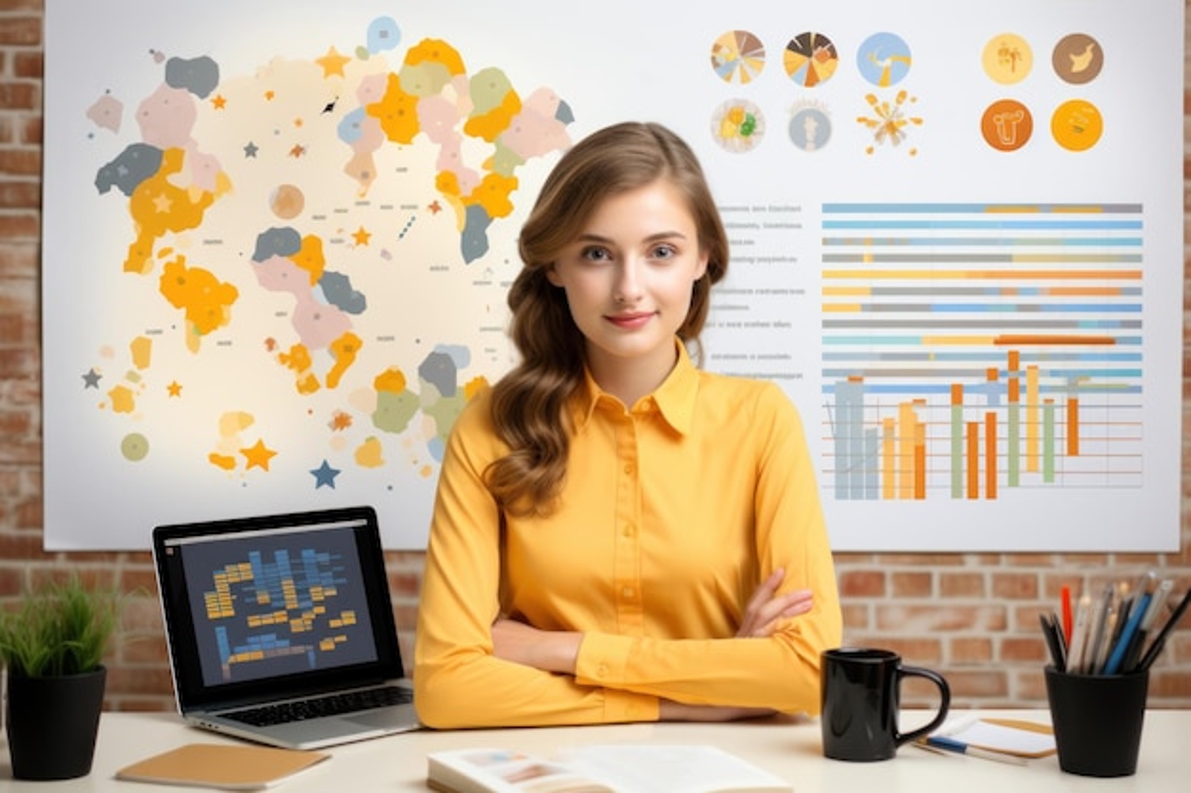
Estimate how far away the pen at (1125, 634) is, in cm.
149.8
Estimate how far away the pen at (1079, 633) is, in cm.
152.1
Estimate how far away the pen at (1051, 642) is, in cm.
154.8
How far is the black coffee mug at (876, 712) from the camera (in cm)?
156.3
